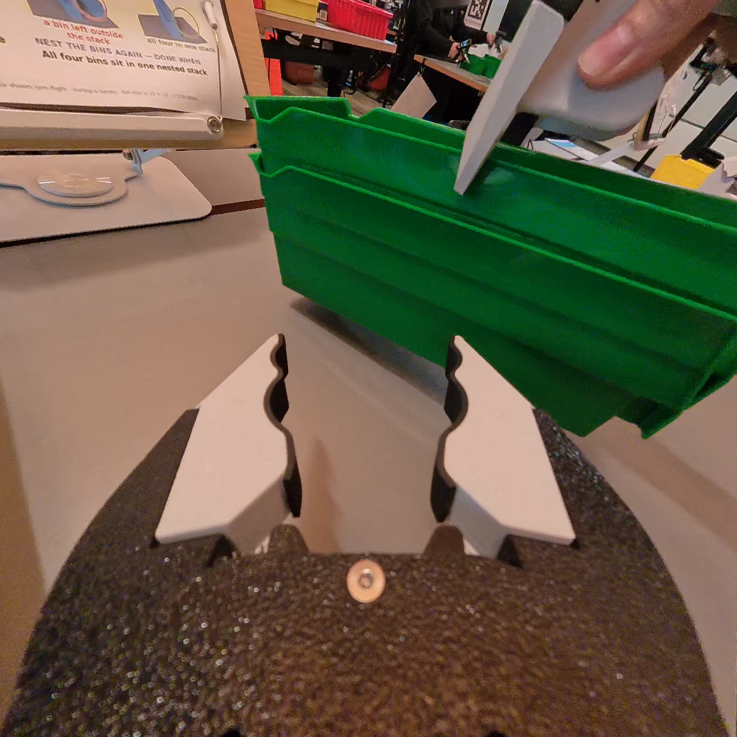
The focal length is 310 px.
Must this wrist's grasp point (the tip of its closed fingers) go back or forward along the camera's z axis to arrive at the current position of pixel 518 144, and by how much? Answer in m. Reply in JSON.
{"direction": "forward", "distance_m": 0.062}

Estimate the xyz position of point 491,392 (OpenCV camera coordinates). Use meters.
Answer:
(0.039, 0.008, 0.098)

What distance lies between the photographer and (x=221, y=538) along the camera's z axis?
0.060 meters

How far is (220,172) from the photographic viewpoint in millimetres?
440

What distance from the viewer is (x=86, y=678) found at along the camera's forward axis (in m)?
0.043

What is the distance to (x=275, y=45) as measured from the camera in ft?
4.523

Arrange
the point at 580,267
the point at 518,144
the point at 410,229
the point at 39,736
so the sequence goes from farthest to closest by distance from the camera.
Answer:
the point at 518,144 → the point at 410,229 → the point at 580,267 → the point at 39,736

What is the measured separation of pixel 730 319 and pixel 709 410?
0.334 m

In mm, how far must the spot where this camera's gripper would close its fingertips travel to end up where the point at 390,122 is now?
196

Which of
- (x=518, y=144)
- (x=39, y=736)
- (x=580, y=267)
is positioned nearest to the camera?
(x=39, y=736)

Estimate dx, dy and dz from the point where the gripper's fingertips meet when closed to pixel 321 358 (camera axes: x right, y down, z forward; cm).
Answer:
(-4.1, 0.6, 11.8)

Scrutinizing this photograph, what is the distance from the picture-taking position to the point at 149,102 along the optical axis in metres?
0.241

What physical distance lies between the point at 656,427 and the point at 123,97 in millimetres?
418

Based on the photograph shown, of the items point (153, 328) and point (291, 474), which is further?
point (153, 328)

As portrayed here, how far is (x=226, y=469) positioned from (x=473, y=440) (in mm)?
62

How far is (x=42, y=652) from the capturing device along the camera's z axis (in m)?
0.045

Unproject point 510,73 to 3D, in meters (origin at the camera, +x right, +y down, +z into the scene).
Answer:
(0.057, -0.119, 0.125)

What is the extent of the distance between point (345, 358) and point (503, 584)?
9.26 inches

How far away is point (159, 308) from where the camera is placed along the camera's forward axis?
0.264 meters

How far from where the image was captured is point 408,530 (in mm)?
198

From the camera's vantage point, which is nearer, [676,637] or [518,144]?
[676,637]

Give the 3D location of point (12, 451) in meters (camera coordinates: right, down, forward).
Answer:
(-0.203, 0.047, 0.176)

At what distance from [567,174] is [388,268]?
0.415ft

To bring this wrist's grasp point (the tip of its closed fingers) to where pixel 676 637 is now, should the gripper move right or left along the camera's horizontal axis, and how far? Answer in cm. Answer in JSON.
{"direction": "right", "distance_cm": 4.7}

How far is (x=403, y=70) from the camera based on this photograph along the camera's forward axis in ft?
9.641

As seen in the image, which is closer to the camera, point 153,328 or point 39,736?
point 39,736

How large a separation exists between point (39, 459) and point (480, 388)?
24.0cm
